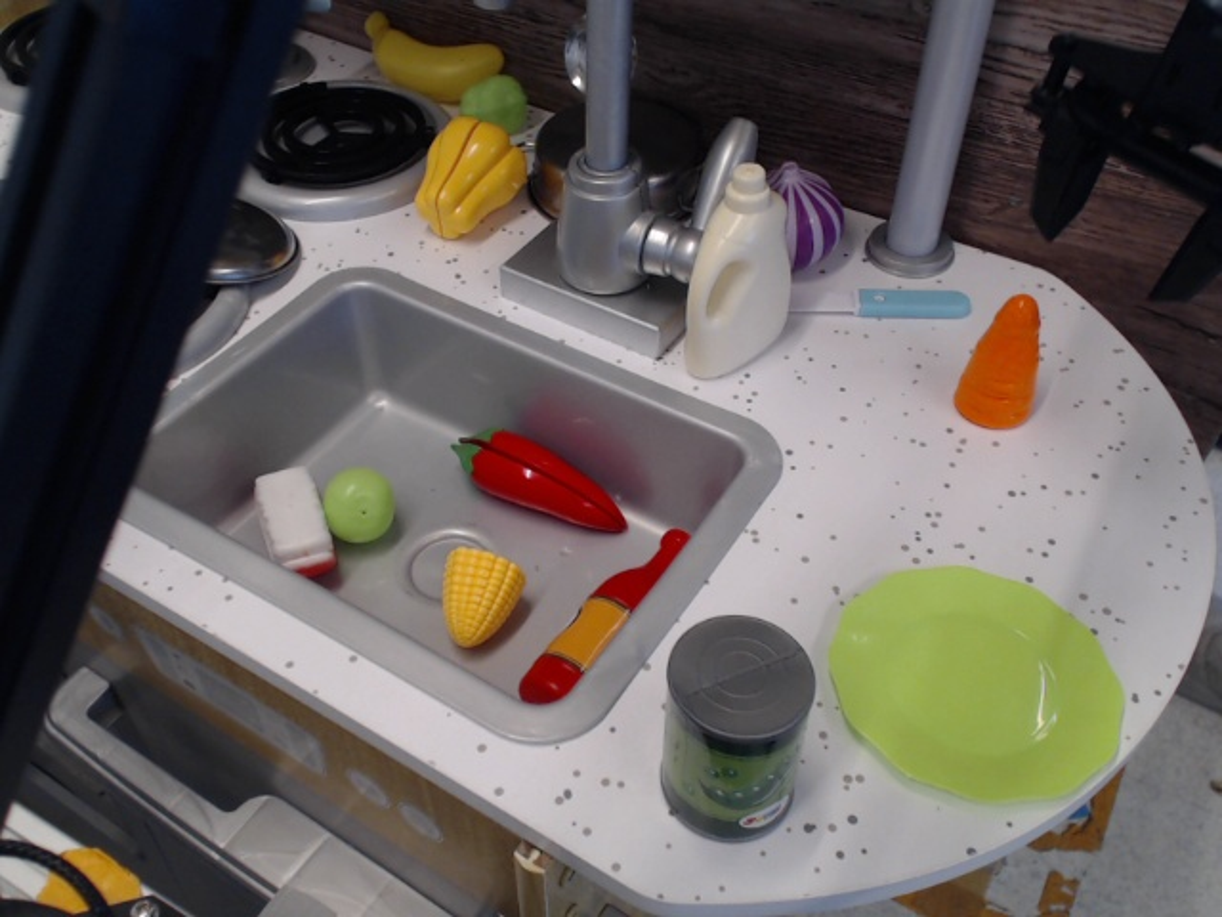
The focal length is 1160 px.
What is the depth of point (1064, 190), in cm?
41.5
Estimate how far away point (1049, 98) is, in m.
0.408
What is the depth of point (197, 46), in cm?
12.9
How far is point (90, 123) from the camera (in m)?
0.126
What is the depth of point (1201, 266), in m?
0.394
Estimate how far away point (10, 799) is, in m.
0.176
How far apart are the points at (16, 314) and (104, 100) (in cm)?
2.8
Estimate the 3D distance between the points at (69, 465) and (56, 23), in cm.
5.4
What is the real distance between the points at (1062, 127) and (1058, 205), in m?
0.033
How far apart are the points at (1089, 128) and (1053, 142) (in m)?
0.013
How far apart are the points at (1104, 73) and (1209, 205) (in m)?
0.056
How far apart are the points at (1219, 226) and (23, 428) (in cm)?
36.9
